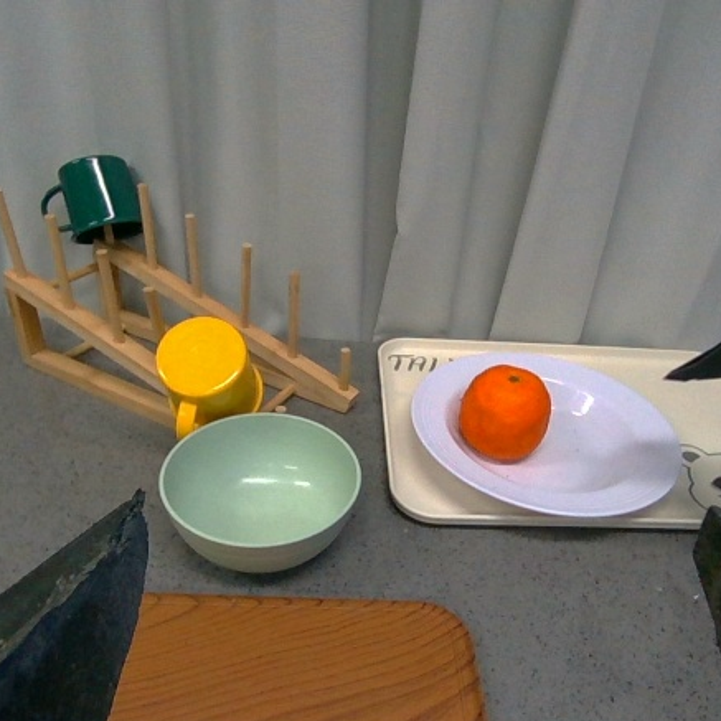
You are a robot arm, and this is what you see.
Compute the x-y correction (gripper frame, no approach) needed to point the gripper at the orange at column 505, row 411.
Move the gripper 10.8 centimetres right and 19.6 centimetres down.
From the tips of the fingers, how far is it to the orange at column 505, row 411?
About 43.0 centimetres from the orange at column 505, row 411.
